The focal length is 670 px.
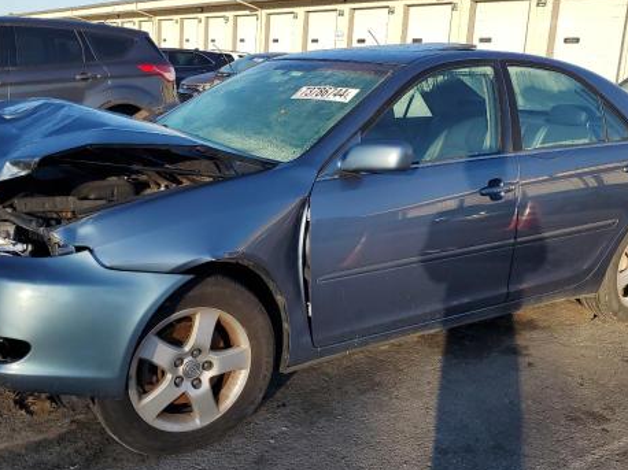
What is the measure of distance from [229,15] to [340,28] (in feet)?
26.9

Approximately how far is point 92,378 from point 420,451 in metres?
1.35

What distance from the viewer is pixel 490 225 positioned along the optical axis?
3320mm

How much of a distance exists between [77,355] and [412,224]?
4.95ft

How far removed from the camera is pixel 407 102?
3229 mm

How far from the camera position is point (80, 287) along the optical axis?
7.53ft

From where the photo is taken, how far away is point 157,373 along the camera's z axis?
2.64 m

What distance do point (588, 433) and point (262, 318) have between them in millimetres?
1551

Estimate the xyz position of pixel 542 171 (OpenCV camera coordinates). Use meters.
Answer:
(1.20, -0.33, 3.53)

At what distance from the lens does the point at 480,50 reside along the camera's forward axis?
3625 millimetres

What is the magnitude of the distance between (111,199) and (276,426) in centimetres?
120

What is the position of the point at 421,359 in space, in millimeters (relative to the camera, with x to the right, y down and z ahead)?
(586, 678, 3652)

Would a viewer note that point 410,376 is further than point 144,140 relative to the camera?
Yes

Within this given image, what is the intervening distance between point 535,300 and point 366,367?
1041 millimetres

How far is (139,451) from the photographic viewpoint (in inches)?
102

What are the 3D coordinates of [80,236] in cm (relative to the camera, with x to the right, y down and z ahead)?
(-82, 0, 235)

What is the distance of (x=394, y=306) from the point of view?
10.1 feet

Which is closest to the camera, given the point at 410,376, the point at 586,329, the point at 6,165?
the point at 6,165

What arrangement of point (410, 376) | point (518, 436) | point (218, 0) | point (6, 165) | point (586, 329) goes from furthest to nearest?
point (218, 0), point (586, 329), point (410, 376), point (518, 436), point (6, 165)

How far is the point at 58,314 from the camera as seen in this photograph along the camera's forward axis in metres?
2.29

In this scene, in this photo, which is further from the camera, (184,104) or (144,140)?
(184,104)

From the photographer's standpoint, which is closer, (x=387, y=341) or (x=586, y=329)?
(x=387, y=341)

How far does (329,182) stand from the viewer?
2.83m
